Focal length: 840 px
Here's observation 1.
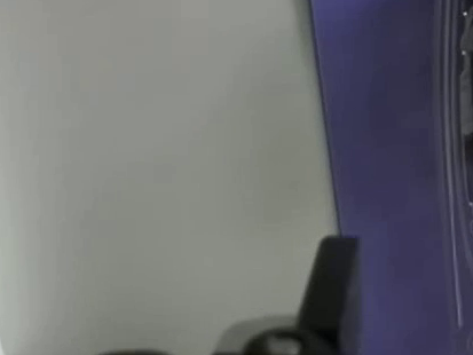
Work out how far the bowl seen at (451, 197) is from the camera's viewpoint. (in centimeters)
34.6

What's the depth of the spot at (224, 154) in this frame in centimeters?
35.8

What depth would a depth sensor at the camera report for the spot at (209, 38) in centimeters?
34.0

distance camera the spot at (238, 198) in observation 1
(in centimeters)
36.5

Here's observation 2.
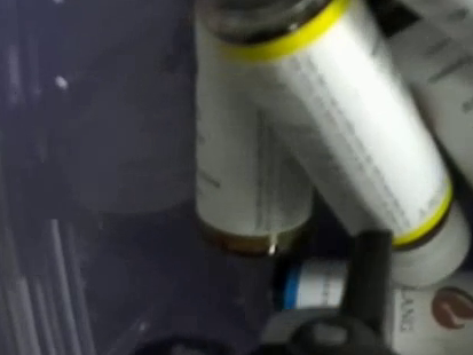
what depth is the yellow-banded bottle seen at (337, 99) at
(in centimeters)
13.5

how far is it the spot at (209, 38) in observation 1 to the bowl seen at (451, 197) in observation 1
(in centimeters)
11.8

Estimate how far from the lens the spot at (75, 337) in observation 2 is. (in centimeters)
22.9

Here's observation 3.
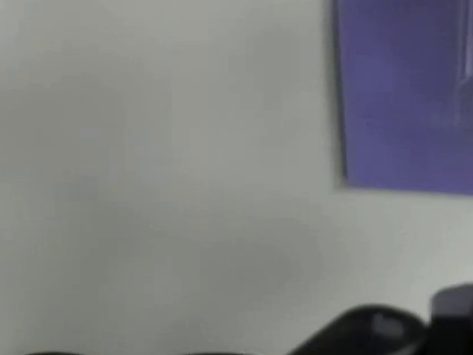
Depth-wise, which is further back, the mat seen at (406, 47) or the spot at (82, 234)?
spot at (82, 234)

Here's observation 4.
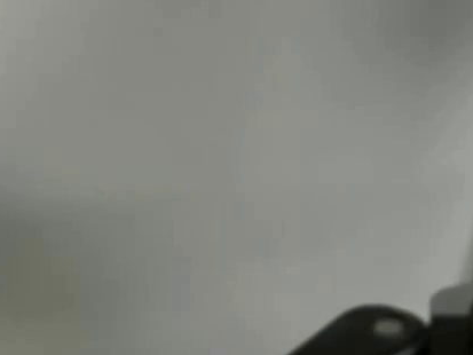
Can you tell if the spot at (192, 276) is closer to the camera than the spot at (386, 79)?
No.

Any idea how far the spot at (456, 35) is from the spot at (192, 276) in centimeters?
11.8

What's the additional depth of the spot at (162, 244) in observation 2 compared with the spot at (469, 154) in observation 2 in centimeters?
5.5

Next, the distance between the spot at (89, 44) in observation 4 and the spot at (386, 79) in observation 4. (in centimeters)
7.4

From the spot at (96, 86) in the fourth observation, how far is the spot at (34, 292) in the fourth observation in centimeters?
8.8

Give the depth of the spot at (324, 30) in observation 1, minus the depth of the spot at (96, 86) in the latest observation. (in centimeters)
9.9

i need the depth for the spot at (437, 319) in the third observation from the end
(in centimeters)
17.4

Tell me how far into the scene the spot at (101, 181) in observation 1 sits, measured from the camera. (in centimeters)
37.3

